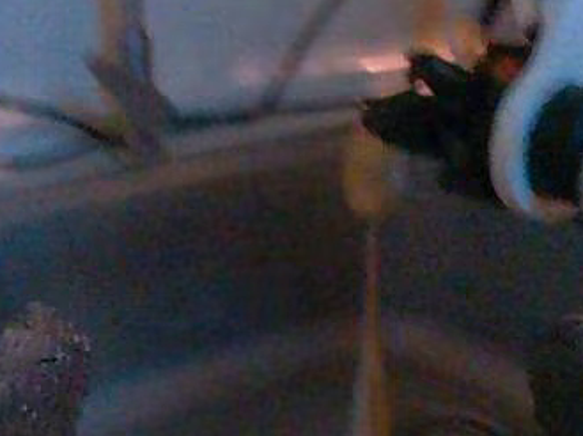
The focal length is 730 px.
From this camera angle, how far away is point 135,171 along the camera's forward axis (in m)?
0.495

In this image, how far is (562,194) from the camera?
0.263 metres

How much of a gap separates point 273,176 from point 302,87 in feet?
0.462

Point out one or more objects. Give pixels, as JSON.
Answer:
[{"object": "wooden spoon", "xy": [373, 401]}]

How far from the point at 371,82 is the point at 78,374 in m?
0.615

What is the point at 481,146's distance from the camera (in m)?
0.277

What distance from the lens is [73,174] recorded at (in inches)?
19.01

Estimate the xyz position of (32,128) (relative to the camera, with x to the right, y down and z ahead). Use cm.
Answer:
(-19.2, -6.6, 53.6)

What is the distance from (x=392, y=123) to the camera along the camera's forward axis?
307 millimetres

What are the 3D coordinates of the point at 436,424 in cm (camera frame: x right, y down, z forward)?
(10.5, 15.0, 52.0)

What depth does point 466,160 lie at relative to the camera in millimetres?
285

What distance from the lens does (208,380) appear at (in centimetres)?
55.0

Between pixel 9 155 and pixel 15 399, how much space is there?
0.461 m

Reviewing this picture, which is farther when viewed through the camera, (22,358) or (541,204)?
(541,204)

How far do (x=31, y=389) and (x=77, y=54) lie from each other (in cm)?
50.5

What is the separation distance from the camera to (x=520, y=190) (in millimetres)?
268
